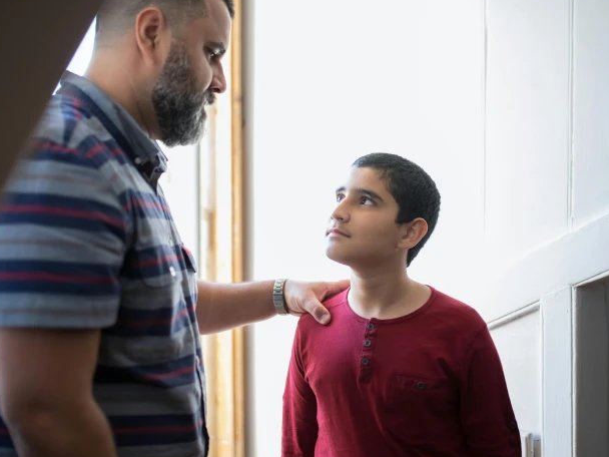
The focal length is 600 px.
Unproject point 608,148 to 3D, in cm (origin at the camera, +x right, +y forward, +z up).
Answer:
(59, 116, 15)

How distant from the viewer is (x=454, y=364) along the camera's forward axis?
1.04 metres

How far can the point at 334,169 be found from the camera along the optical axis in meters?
1.67

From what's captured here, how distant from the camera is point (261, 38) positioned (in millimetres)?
1869

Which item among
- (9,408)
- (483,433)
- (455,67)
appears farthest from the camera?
(455,67)

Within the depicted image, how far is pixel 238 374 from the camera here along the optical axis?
1.85m

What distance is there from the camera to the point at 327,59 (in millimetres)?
1712

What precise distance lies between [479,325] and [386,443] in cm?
27

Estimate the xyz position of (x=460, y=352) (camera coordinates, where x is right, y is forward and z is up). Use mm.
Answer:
(271, 1042, -215)

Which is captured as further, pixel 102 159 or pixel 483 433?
pixel 483 433

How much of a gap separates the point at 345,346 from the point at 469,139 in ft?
1.93

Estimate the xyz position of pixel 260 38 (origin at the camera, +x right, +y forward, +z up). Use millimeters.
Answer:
(-136, 1872, 591)

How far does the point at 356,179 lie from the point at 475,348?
380 millimetres

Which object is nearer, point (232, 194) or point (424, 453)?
point (424, 453)

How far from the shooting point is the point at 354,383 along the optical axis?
1086mm

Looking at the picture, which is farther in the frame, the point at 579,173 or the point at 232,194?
the point at 232,194

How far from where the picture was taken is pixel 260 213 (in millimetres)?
1859

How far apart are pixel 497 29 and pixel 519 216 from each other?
1.39ft

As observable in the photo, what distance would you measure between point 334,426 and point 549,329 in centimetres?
48

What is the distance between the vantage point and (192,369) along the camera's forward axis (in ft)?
2.57

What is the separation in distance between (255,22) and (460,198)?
91 centimetres

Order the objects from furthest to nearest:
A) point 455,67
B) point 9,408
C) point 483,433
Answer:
point 455,67
point 483,433
point 9,408

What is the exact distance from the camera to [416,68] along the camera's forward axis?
1.50 m
